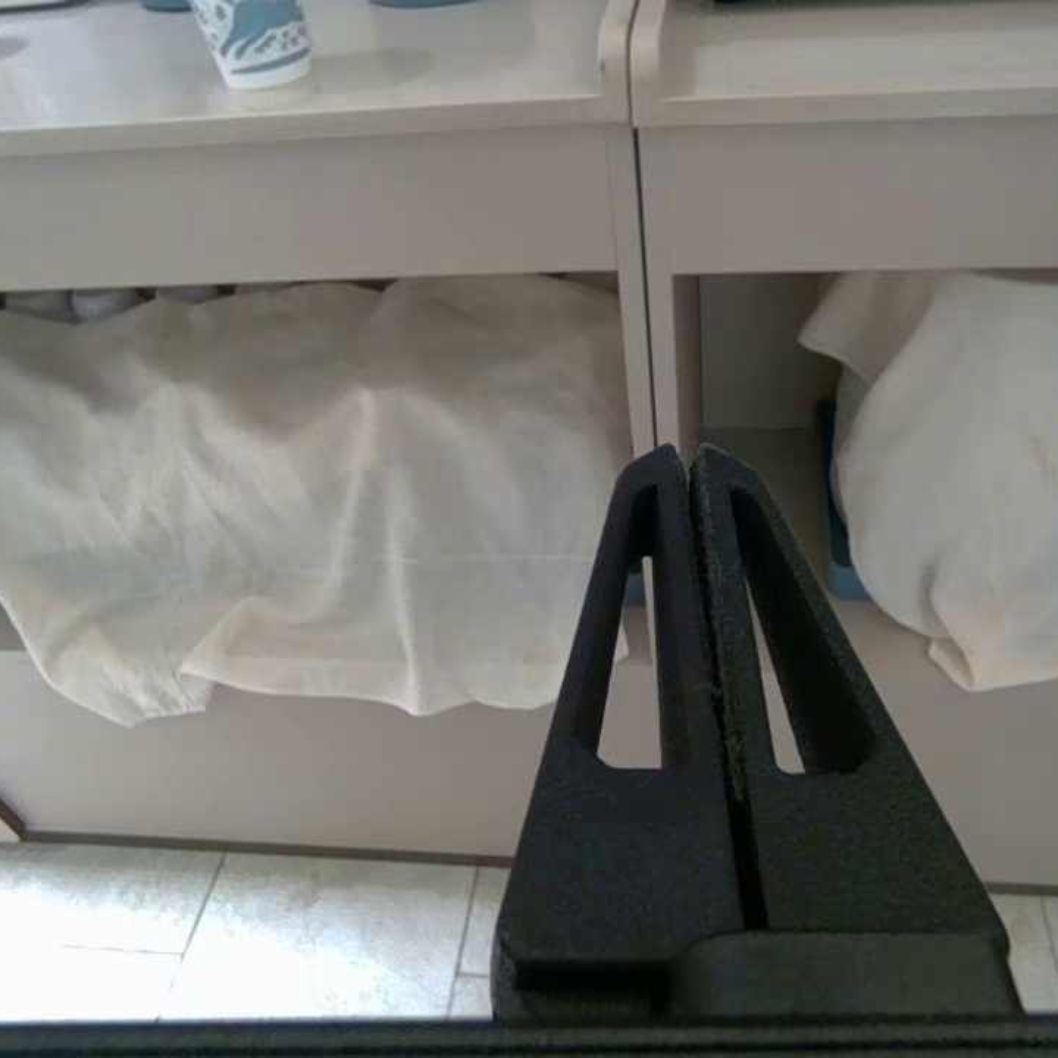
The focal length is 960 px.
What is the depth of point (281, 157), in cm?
54.0
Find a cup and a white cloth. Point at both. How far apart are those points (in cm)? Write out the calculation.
Cup: at (269, 49), depth ≈ 54.1 cm
White cloth: at (275, 482), depth ≈ 84.6 cm
Difference across the image ≈ 25.2 cm
Depth difference = 84.6 - 54.1 = 30.5 cm
Distance = √(difference across the image² + depth difference²) = √(25.2² + 30.5²) = 39.6 cm
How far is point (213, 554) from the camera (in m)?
0.91
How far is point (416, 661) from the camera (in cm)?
85.5
